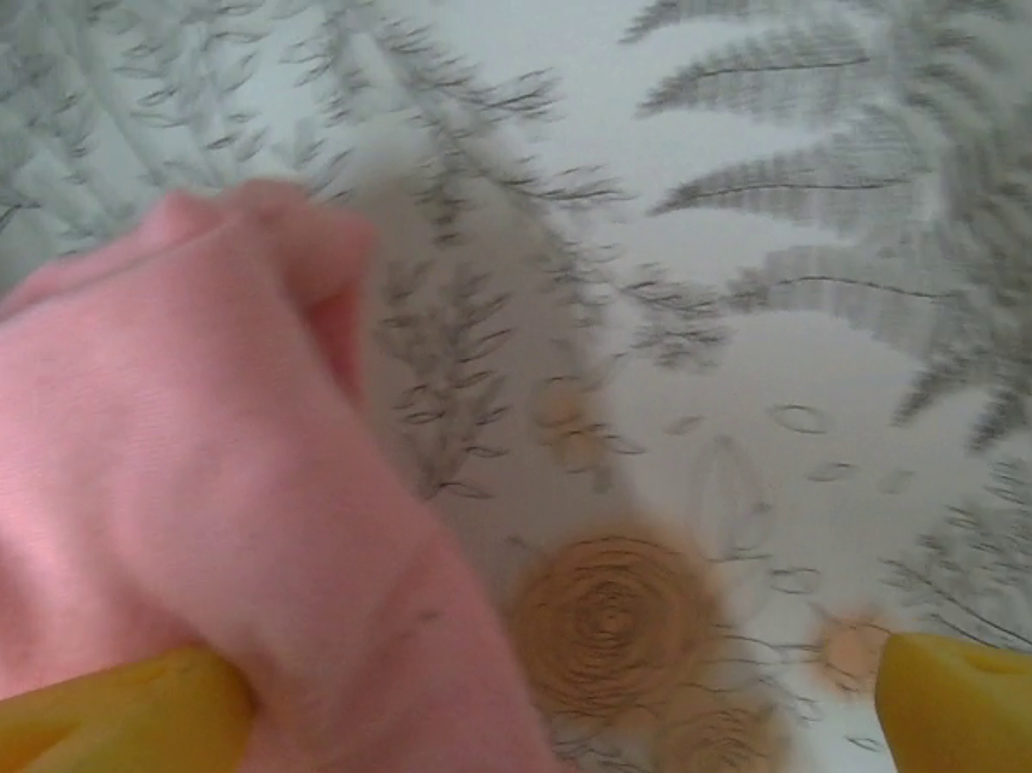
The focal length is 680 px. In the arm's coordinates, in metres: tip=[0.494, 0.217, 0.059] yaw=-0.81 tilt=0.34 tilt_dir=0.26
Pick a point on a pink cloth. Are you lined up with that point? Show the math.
Pink cloth: pixel (201, 490)
Going straight down, the gripper lands at: (528, 566)
Gap right in the picture ≈ -0.043 m
Gap up in the picture ≈ 0.030 m
Picture right, in the arm's axes = (cos(yaw), sin(yaw)) = (cos(-0.81), sin(-0.81)) = (0.689, -0.724)
Picture up, in the arm's axes = (-sin(yaw), cos(yaw)) = (0.724, 0.689)
Move = gap right × picture right + gap up × picture up = -0.043 × (0.689, -0.724) + 0.030 × (0.724, 0.689) = (-0.008, 0.052) m
Goal = tip + move = (0.494, 0.217) + (-0.008, 0.052) = (0.486, 0.269) m
Length of the move = √((-0.008)² + 0.052²) = 0.053 m
Lined up (within 0.02 m)? 0.053 ≥ 0.02, so no
